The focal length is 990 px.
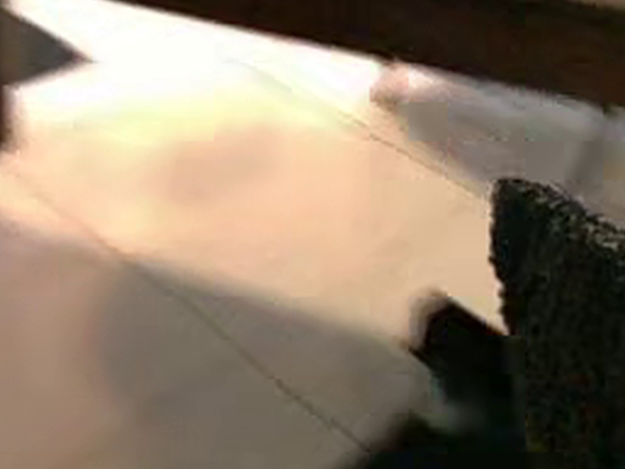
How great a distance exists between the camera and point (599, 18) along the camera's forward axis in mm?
583

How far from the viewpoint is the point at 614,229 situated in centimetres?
9.5

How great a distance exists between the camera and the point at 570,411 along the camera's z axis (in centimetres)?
10.3

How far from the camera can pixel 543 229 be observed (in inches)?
4.22

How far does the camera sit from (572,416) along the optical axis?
103mm
